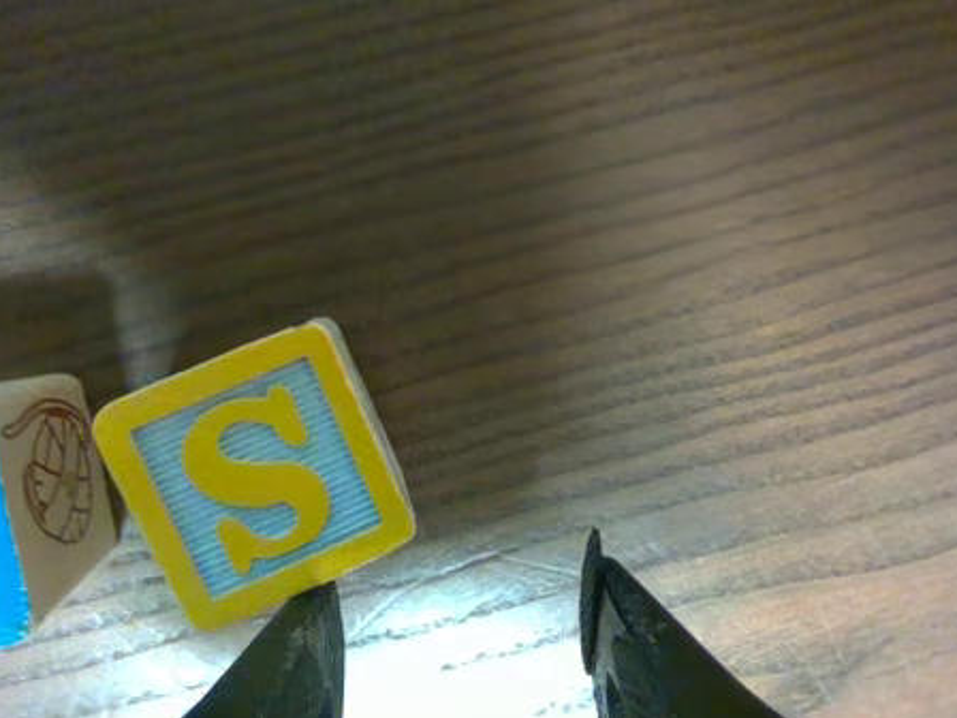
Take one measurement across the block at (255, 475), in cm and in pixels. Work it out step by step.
Real span ≈ 3.0 cm
Opposite edges: (141, 525), (377, 423)
Apparent span = √((377 − 141)² + (525 − 423)²) = 257 px
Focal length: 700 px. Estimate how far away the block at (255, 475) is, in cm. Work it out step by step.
Distance from the camera = focal length × real span ÷ apparent span = 700 × 3.0 ÷ 257 = 8.2 cm
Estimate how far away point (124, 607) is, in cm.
11.1
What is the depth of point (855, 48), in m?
0.118
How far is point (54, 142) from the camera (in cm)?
10.3
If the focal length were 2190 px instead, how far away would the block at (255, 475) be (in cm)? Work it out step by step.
Distance from the camera = focal length × real span ÷ apparent span = 2190 × 3.0 ÷ 257 = 25.6 cm
